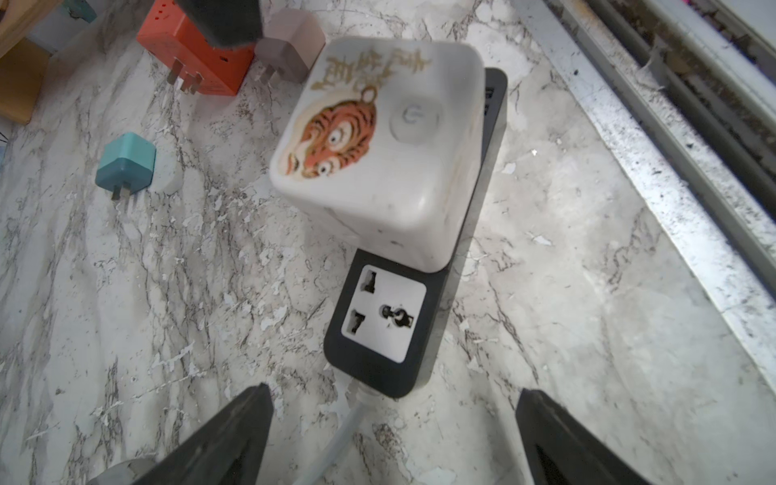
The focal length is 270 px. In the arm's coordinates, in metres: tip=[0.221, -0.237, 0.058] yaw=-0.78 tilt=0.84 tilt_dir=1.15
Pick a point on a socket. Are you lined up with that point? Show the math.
Socket: pixel (386, 302)
Spot straight below the gripper: (411, 390)
Error right in the picture ≈ -0.011 m
Error up in the picture ≈ 0.035 m
Picture right, in the arm's axes = (cos(yaw), sin(yaw)) = (cos(-0.78), sin(-0.78)) = (0.711, -0.703)
Picture up, in the arm's axes = (-sin(yaw), cos(yaw)) = (0.703, 0.711)
Move = error right · picture right + error up · picture up = -0.011 · (0.711, -0.703) + 0.035 · (0.703, 0.711) = (0.017, 0.033) m
New position = tip + move = (0.221, -0.237) + (0.017, 0.033) = (0.238, -0.204) m
Length of the move = √(0.017² + 0.033²) = 0.037 m
Lined up (within 0.02 m)? 0.037 ≥ 0.02, so no
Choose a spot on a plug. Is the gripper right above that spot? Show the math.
Plug: pixel (289, 47)
Spot straight below the gripper: (411, 390)
Error right in the picture ≈ -0.094 m
Error up in the picture ≈ 0.225 m
Picture right, in the arm's axes = (cos(yaw), sin(yaw)) = (cos(-0.78), sin(-0.78)) = (0.711, -0.703)
Picture up, in the arm's axes = (-sin(yaw), cos(yaw)) = (0.703, 0.711)
Move = error right · picture right + error up · picture up = -0.094 · (0.711, -0.703) + 0.225 · (0.703, 0.711) = (0.091, 0.226) m
New position = tip + move = (0.221, -0.237) + (0.091, 0.226) = (0.312, -0.011) m
Length of the move = √(0.091² + 0.226²) = 0.244 m
Lined up (within 0.02 m)? 0.244 ≥ 0.02, so no
